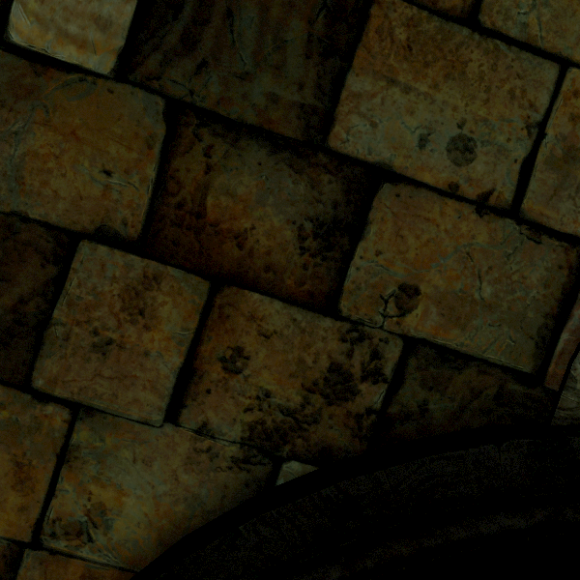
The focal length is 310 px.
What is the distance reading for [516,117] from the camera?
1374mm

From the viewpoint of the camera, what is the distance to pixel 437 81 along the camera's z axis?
1348mm

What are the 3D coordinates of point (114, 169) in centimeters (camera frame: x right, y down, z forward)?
(-72, -49, 128)

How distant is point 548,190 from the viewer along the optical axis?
4.57 ft

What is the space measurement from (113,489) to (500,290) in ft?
6.31

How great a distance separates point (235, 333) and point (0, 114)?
129cm

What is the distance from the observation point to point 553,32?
53.9 inches

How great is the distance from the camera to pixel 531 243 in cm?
140

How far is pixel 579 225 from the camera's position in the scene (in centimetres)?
141

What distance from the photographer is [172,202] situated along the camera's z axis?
4.26 feet

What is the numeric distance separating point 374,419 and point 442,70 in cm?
155

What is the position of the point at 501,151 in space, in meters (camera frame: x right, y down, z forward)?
(0.92, -0.61, 1.37)

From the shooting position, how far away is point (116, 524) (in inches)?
52.5

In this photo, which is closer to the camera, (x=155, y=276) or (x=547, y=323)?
(x=155, y=276)

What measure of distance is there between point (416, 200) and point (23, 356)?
180 centimetres

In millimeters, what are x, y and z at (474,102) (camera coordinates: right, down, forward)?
(795, -807, 1360)

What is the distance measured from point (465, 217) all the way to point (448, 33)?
2.55 feet

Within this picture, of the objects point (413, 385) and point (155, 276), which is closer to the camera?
point (155, 276)

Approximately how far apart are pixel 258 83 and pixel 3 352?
5.07 ft

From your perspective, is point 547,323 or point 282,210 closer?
point 282,210

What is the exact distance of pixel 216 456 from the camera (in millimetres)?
1348
